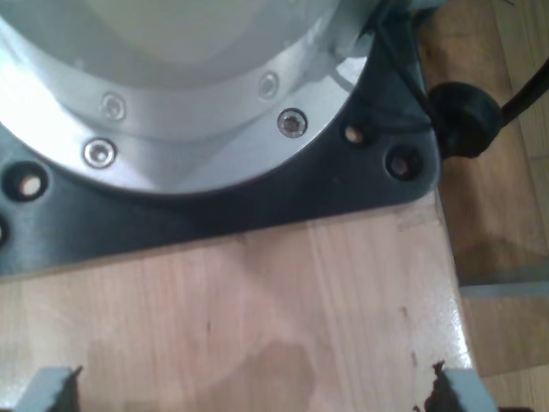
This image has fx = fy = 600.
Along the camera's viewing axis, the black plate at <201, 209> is 162 millimetres out.
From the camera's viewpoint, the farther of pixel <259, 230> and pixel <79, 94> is pixel <259, 230>.
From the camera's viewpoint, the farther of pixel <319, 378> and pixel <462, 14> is pixel <462, 14>.
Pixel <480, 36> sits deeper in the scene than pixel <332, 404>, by 890 millimetres.
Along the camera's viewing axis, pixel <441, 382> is 122 millimetres out.
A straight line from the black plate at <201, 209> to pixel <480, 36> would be 1026 millimetres long.
